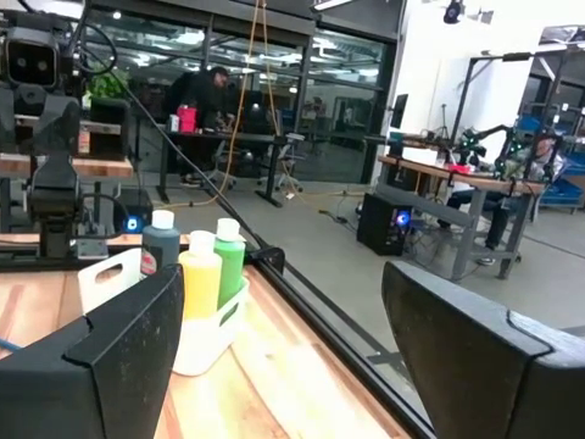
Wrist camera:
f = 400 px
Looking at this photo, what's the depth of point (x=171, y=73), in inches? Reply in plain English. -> The camera is separated from point (x=171, y=73) by 181.9 inches.
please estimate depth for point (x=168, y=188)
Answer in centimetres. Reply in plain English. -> The estimated depth of point (x=168, y=188) from the camera is 481.6 centimetres.
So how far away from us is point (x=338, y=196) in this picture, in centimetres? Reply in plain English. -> Looking through the camera, point (x=338, y=196) is about 576.2 centimetres away.
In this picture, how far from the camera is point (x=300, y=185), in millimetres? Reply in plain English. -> The camera is separated from point (x=300, y=185) by 5675 millimetres.
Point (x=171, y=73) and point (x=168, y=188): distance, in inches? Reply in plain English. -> Measured in 3D, the distance from point (x=171, y=73) to point (x=168, y=188) is 54.0 inches.
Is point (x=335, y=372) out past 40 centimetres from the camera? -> Yes
